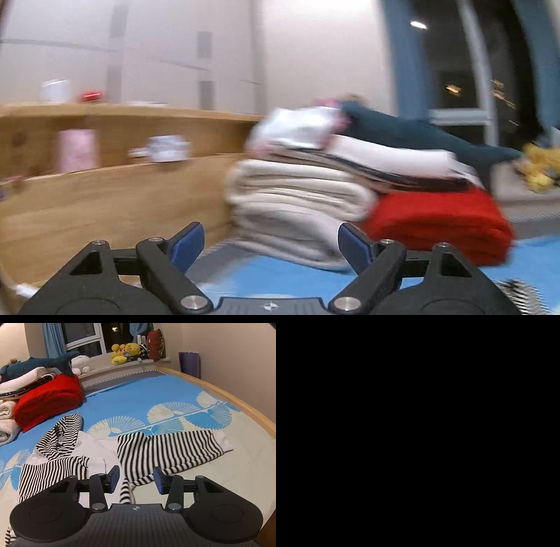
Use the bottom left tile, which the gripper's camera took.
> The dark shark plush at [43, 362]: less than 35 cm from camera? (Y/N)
N
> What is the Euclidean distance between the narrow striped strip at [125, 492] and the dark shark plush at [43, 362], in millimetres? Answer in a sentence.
The distance of the narrow striped strip at [125, 492] from the dark shark plush at [43, 362] is about 1054 mm.
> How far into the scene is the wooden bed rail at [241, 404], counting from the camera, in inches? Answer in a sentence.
From the viewpoint of this photo, the wooden bed rail at [241, 404] is 19.4 in away.
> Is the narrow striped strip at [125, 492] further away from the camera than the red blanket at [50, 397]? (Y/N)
N
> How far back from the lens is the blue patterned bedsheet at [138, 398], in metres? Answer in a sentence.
In camera coordinates, the blue patterned bedsheet at [138, 398] has a depth of 0.737 m.
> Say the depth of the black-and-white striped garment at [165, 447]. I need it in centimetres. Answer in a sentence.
Seen from the camera, the black-and-white striped garment at [165, 447] lies at a depth of 41.0 cm.
